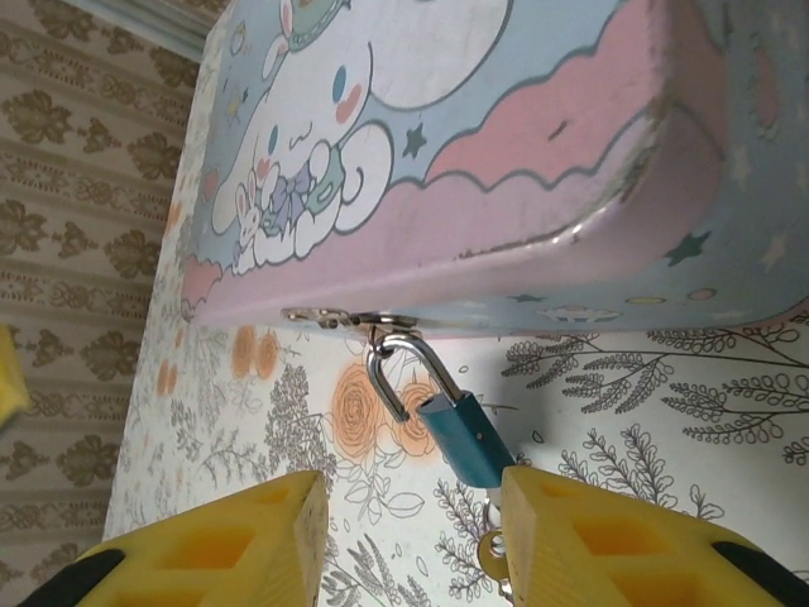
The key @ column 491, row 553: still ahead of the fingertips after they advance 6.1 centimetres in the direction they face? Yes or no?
No.
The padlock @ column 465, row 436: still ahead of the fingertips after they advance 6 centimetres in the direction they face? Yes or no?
No.
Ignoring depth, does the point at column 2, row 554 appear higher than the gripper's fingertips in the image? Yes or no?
No.
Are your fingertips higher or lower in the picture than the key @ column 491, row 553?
Higher.
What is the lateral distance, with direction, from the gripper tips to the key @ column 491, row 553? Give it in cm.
right by 2.3
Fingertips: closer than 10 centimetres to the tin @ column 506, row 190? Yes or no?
Yes.
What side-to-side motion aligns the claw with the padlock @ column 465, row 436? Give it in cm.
right by 1.4
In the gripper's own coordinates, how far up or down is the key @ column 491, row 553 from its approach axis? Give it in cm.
down by 5.3
